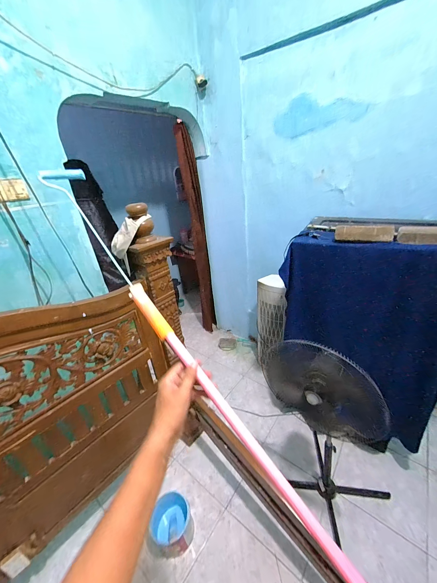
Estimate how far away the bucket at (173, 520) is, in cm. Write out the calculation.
Edge pixels: (170, 491), (170, 558)
Real size ≈ 32.3 cm
Size in pixels = 558 - 491 = 67 px
Focal length ≈ 230 px
Depth = focal length * real size / size in pixels = 230 * 32.3 / 67 = 110.9 cm
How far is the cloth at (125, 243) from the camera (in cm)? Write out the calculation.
Edge pixels: (150, 214), (128, 274)
Real size ≈ 26.1 cm
Size in pixels = sqrt((150 - 128)^2 + (274 - 214)^2) = 64 px
Depth = focal length * real size / size in pixels = 230 * 26.1 / 64 = 93.8 cm
